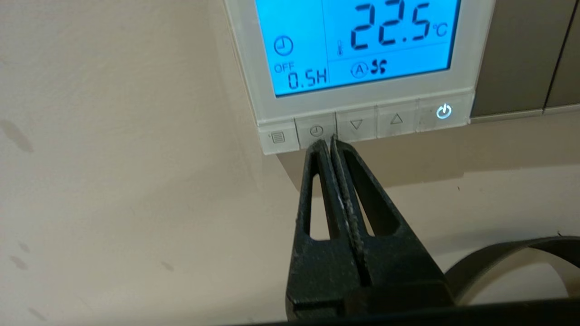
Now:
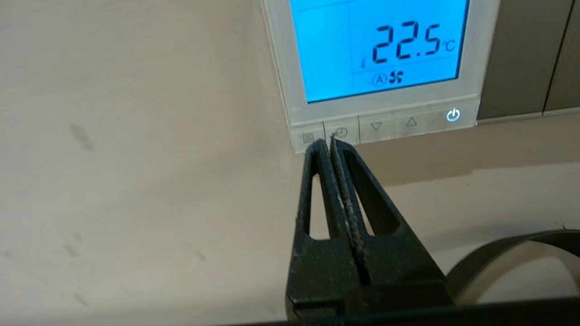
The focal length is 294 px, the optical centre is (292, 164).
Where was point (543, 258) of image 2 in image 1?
[536, 264]
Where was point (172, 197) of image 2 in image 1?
[132, 203]
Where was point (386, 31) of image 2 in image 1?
[366, 11]
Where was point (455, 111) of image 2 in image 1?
[446, 107]
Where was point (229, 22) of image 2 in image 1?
out of view
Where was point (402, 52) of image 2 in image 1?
[386, 37]
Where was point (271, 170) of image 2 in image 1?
[241, 173]
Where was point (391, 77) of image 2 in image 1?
[373, 66]
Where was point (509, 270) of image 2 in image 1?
[501, 277]
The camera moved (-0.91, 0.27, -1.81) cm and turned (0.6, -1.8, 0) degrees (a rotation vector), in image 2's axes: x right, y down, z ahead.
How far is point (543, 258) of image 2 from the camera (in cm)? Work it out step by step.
In image 1: (536, 264)
Lens distortion: small
Corrected for the turn = (536, 264) rotated by (-0.6, 1.8, 0) degrees = (553, 270)
Disparity in y = 270 - 258 = 12 px
Pixels from centre = 270 - 164 = 106 px
Depth = (focal length * move down - pixels from centre * move ahead) / disparity = (294 * 0.27 - 106 * (-1.81)) / 12 = (79.38 - (-191.86)) / 12 = 271.24 / 12 = 22.6 cm
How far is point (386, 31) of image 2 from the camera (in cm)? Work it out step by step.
In image 1: (366, 11)
Lens distortion: small
Corrected for the turn = (366, 11) rotated by (-0.6, 1.8, 0) degrees = (375, 14)
Disparity in y = 14 - 31 = -17 px
Pixels from centre = 14 - 164 = -150 px
Depth = (focal length * move down - pixels from centre * move ahead) / disparity = (294 * 0.27 - (-150) * (-1.81)) / (-17) = (79.38 - 271.5) / (-17) = -192.12 / (-17) = 11.3 cm
